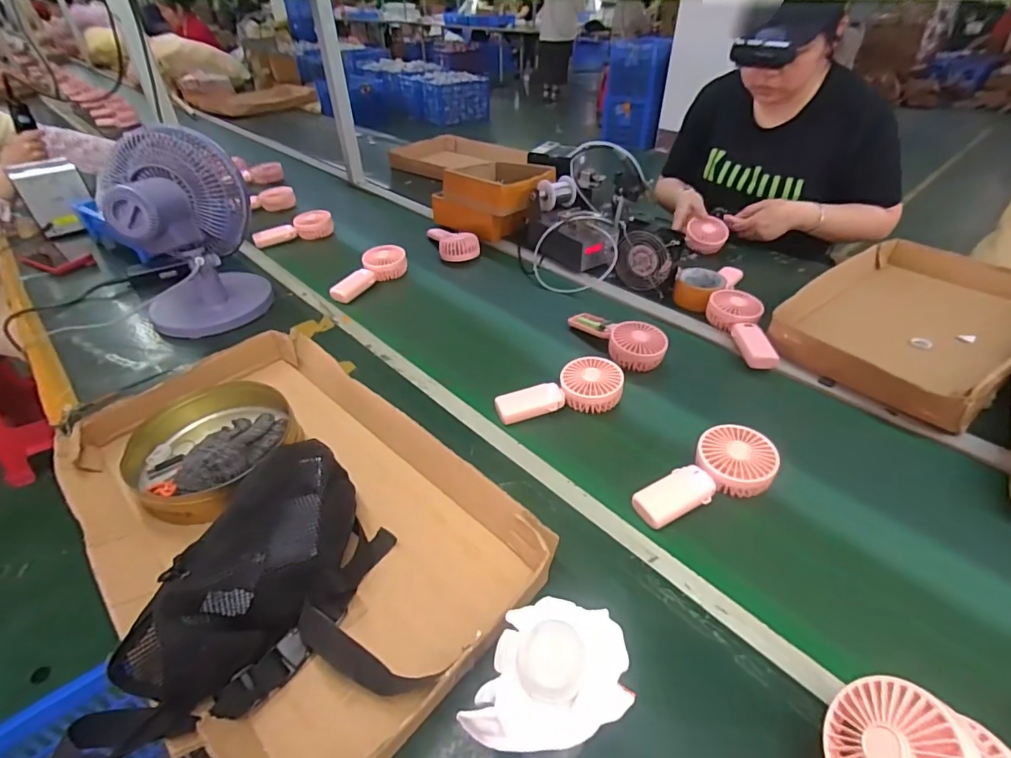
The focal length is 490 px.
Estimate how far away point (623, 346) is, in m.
0.790
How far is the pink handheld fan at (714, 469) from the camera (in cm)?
57.1
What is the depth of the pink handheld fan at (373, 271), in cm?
99.6
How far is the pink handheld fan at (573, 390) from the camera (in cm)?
70.0
